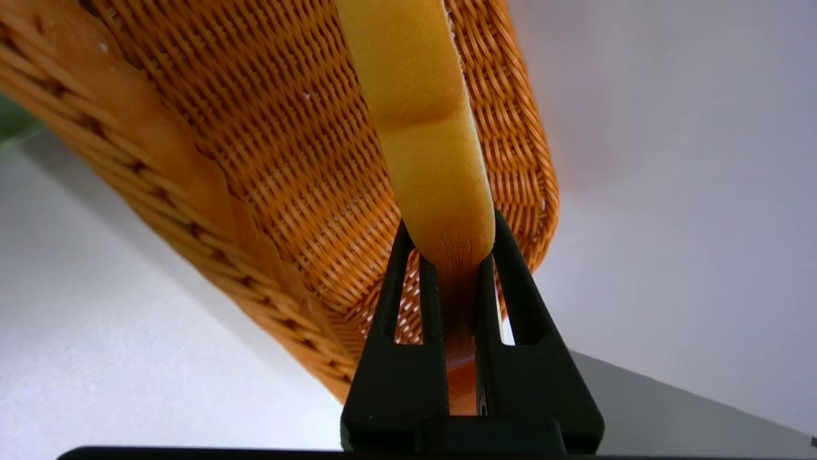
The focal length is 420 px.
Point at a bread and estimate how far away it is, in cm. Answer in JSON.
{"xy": [412, 88], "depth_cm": 8.5}
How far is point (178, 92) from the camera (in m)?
0.18
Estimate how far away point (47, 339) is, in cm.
17.7
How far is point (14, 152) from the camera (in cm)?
16.2
